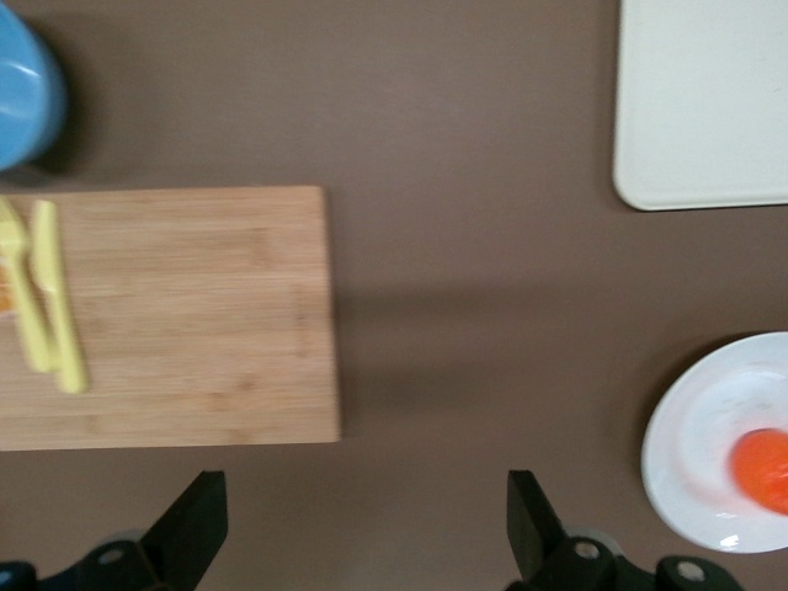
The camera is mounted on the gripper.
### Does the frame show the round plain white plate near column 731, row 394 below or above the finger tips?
above

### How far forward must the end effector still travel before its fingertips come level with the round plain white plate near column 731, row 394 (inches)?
11.2 in

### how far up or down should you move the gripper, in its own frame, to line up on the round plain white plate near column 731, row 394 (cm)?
down: 5.2 cm

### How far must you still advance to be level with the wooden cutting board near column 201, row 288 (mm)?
257 mm

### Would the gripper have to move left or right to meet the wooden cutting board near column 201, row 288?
left

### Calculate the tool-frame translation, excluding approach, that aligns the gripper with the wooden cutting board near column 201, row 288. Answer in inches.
left: 6.4 in, up: 2.0 in

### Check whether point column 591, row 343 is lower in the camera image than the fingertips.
no

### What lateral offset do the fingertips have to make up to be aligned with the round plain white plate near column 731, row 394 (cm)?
right: 32.8 cm

